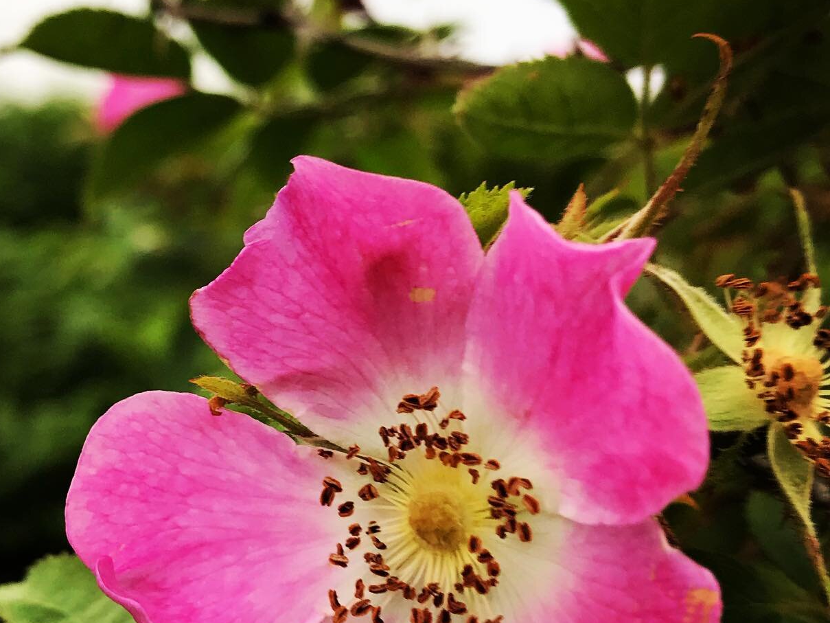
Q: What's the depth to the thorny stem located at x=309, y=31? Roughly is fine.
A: 18cm
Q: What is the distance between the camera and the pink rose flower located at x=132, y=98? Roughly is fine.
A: 30cm
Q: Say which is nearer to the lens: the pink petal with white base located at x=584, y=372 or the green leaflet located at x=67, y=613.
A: The pink petal with white base
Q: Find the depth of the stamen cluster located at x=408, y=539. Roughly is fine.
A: 12cm
